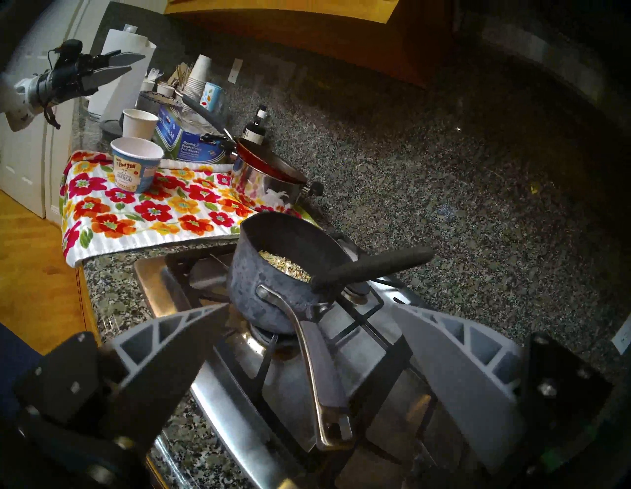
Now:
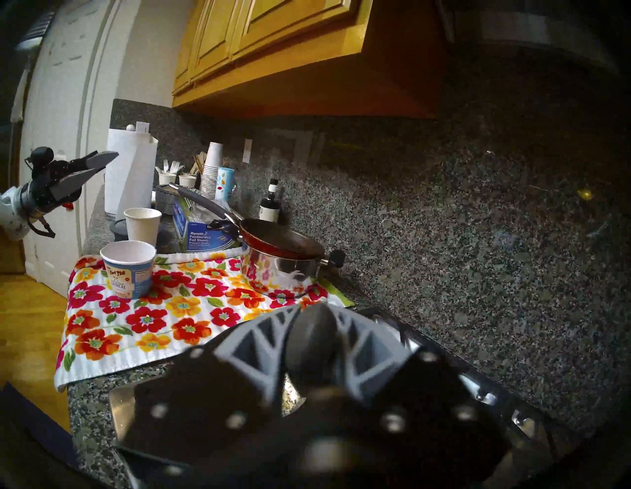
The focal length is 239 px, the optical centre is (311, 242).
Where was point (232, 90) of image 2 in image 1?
[244, 11]
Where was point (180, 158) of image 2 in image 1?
[160, 66]
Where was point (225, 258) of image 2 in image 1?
[212, 172]
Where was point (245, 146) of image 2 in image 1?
[233, 66]
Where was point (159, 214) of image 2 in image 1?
[156, 118]
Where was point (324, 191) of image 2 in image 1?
[311, 128]
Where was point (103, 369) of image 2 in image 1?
[124, 245]
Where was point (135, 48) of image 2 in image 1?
out of view
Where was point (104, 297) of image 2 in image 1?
[108, 188]
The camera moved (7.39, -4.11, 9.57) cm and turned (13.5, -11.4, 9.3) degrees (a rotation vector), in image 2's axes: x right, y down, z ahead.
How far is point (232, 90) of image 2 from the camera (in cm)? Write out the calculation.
In image 1: (244, 11)
Lens distortion: too large to triangulate
Depth ≈ 64.3 cm
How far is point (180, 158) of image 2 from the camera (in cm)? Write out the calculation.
In image 1: (160, 66)
Lens distortion: too large to triangulate
Depth ≈ 129.3 cm
